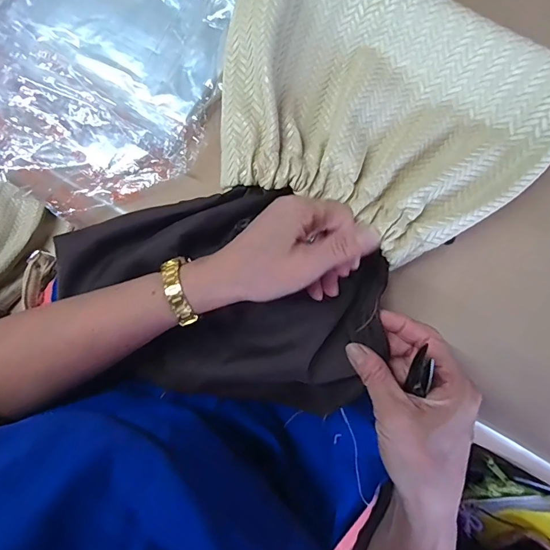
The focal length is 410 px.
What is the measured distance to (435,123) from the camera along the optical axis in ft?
1.210

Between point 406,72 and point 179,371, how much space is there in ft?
1.127

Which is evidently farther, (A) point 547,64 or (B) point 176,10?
(B) point 176,10

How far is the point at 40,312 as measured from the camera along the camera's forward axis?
0.302 meters

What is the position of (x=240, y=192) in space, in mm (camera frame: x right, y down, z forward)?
(-31, -73, 342)

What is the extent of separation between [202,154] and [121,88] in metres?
0.108

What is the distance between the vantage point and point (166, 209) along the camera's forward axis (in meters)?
0.338

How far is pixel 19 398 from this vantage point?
11.36 inches

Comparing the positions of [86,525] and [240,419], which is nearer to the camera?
[86,525]

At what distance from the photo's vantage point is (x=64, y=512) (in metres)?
0.207

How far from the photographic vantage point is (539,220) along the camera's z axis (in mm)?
395

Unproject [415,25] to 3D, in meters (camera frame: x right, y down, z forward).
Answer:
(0.125, -0.224, 0.349)

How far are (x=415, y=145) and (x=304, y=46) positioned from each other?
137 mm

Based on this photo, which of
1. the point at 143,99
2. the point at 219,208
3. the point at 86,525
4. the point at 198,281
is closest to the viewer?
the point at 86,525

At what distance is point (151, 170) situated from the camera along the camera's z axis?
14.47 inches

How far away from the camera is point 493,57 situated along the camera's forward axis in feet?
1.138

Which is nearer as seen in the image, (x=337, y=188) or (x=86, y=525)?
(x=86, y=525)

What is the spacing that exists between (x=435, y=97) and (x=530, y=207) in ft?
0.441

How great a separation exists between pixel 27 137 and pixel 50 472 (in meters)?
0.288

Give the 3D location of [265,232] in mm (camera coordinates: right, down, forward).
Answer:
(-8, -34, 303)

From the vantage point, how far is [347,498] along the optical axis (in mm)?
447

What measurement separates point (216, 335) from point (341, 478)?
0.207 meters

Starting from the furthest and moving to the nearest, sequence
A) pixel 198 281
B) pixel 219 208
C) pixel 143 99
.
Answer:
pixel 143 99 → pixel 219 208 → pixel 198 281
